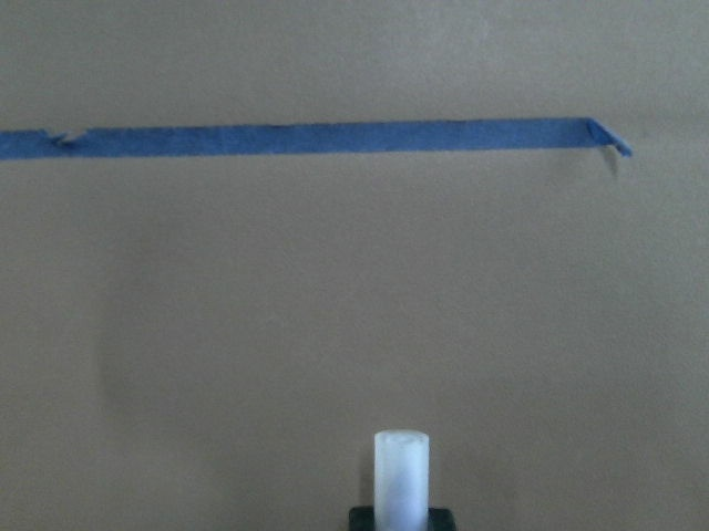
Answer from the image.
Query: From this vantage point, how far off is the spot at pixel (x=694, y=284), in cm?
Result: 16.7
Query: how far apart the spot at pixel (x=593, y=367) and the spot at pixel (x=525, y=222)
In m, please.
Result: 0.052
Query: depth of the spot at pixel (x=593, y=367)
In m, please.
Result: 0.168
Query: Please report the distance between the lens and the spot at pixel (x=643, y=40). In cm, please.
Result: 17.0
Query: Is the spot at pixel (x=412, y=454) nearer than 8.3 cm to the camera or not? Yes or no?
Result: No.
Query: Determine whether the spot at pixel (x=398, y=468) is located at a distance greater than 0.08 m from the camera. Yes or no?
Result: Yes.
